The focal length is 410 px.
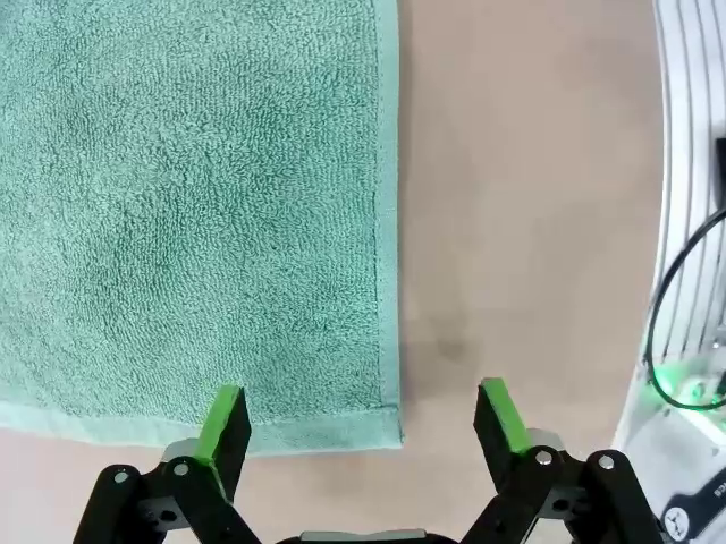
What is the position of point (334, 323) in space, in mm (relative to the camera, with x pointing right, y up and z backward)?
(-10, -16, -149)

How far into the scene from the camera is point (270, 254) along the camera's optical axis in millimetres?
140

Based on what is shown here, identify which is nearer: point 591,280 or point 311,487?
point 591,280

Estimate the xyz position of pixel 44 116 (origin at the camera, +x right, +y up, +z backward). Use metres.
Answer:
(-0.123, 0.064, -0.116)

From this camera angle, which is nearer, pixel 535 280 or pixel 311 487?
pixel 535 280

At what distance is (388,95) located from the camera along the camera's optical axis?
0.405 feet

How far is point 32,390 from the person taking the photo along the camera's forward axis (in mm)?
157

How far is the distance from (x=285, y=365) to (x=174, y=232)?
0.213 feet

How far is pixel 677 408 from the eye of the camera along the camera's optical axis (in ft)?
1.046

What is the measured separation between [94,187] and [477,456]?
19.8 centimetres

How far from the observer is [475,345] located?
15.5cm

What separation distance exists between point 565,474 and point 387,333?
81 millimetres

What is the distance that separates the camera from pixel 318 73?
0.120 m

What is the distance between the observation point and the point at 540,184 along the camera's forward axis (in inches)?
5.31

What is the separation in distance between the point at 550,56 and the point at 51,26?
189mm

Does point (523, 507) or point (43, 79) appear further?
point (43, 79)

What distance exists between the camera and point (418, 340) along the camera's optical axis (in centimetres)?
15.3

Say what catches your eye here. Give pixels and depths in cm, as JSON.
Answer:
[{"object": "tan table", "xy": [522, 227], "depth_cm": 14.0}]
